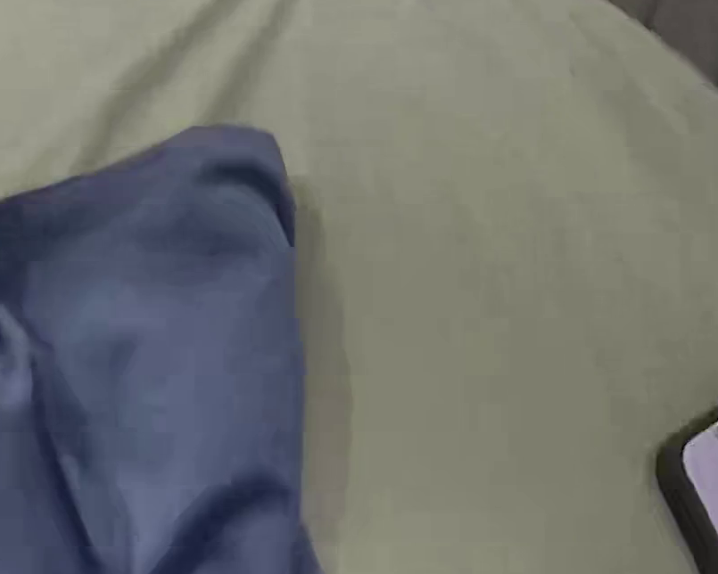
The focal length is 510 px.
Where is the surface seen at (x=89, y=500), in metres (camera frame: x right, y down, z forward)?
(-0.060, 0.047, 0.095)

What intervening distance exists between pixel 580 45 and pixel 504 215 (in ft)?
1.045

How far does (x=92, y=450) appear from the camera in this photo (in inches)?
3.98

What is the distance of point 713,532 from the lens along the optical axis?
117 millimetres

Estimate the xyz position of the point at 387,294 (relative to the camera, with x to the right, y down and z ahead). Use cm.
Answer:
(0.9, 0.2, 15.8)

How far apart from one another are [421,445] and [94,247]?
4.10 inches

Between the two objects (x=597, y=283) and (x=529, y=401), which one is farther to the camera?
(x=597, y=283)

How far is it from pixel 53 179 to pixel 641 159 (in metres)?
0.304

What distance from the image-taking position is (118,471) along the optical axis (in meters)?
0.098

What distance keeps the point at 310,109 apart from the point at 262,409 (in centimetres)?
16.1

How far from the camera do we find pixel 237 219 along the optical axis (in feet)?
0.457

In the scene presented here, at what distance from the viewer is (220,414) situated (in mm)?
106

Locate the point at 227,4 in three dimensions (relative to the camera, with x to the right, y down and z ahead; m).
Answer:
(-0.083, -0.202, 0.319)

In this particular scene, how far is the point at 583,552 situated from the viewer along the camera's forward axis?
11.5cm

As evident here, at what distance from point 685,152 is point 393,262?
0.892 ft

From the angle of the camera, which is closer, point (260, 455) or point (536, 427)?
point (260, 455)

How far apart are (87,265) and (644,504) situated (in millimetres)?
174

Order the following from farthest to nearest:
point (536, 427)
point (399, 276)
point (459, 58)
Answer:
point (459, 58) > point (399, 276) > point (536, 427)

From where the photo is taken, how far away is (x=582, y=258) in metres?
0.194

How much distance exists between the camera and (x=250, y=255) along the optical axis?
0.134m

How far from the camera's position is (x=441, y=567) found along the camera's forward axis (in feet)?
0.346

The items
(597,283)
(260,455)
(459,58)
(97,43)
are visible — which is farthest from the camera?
(459,58)

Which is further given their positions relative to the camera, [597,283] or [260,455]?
[597,283]
